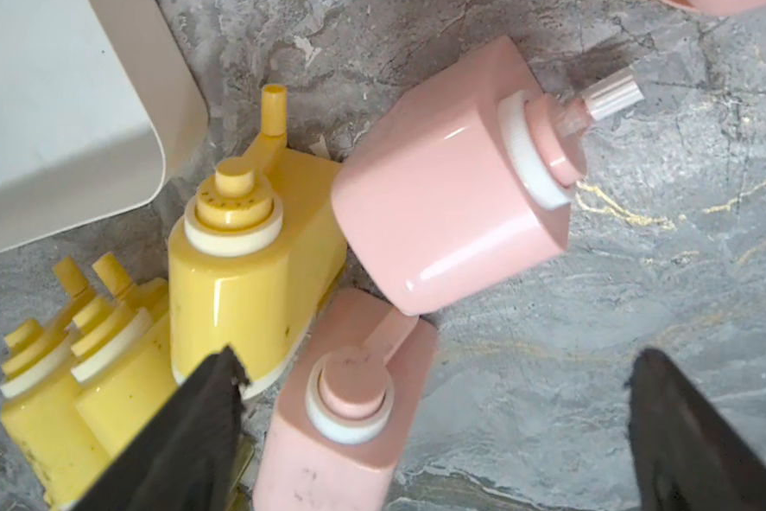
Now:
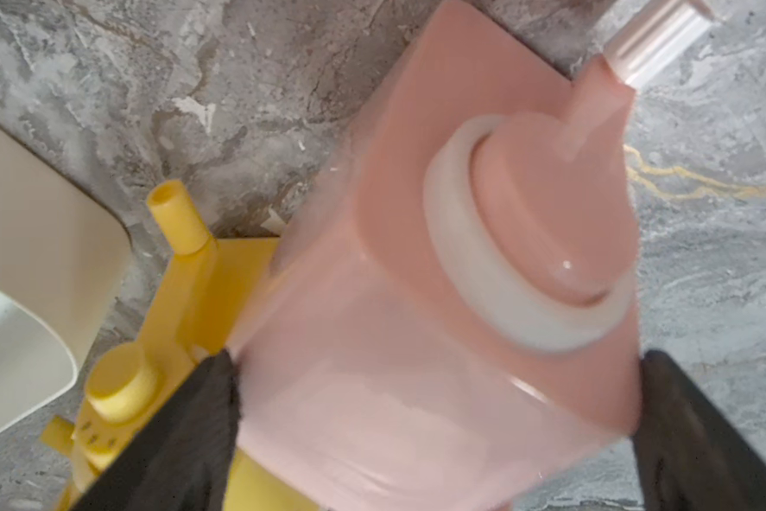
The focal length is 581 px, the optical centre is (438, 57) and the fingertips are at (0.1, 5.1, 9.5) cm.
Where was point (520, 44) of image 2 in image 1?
[530, 72]
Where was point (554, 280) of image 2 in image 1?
[554, 168]
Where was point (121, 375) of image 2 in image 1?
[242, 168]
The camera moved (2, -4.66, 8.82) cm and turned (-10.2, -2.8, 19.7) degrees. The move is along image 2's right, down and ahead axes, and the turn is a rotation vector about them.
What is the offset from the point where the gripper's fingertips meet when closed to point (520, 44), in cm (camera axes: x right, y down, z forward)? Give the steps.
Match in image 1: (530, 72)
Lens distortion: small
Without the rotation = (530, 72) rotated by (10.2, 2.8, -19.7) degrees = (542, -68)
Parallax in y = -68 − 44 = -112 px
Pixels from centre = -68 − 57 = -125 px
Depth = (focal length × move down − pixels from centre × move ahead) ÷ parallax = (581 × (-4.66) − (-125) × 8.82) ÷ (-112) = (-2707.46 − (-1102.5)) ÷ (-112) = -1604.96 ÷ (-112) = 14.3 cm
Right of the camera = (x − centre x) × depth ÷ focal length = (520 − 438) × 14.3 ÷ 581 = 2.0 cm
Down from the camera = (y − centre y) × depth ÷ focal length = (44 − 57) × 14.3 ÷ 581 = -0.3 cm
Offset = (right, down, depth) − fingertips = (2.0, -0.3, 14.3) − (0.1, 5.1, 9.5) = (1.9, -5.4, 4.8) cm
Between the fingers? no
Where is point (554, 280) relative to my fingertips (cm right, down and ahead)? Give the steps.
Match in image 1: (554, 168)
Lens distortion: small
Without the rotation = (554, 168) rotated by (10.2, 2.8, -19.7) degrees = (595, 16)
Parallax in y = 16 − 280 = -264 px
Pixels from centre = 16 − 57 = -41 px
Depth = (focal length × move down − pixels from centre × move ahead) ÷ parallax = (581 × (-4.66) − (-41) × 8.82) ÷ (-264) = (-2707.46 − (-361.62)) ÷ (-264) = -2345.84 ÷ (-264) = 8.9 cm
Right of the camera ≈ 1.8 cm
Down from the camera ≈ 3.2 cm
Offset = (right, down, depth) − fingertips = (1.8, 3.2, 8.9) − (0.1, 5.1, 9.5) = (1.7, -1.9, -0.6) cm
Between the fingers? no
